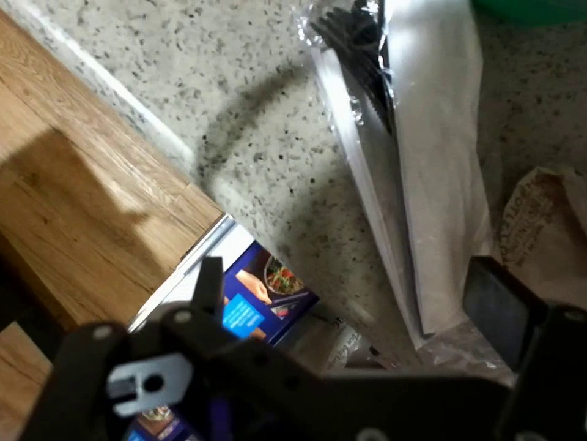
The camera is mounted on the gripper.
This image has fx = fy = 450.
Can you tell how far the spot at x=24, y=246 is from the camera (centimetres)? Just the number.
107.1
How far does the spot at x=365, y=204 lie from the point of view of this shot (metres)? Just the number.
0.223
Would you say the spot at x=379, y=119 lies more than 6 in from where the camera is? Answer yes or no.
yes
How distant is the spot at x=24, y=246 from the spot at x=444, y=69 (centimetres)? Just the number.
114.4
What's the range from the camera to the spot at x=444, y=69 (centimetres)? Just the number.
20.5
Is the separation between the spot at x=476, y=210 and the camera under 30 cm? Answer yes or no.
yes
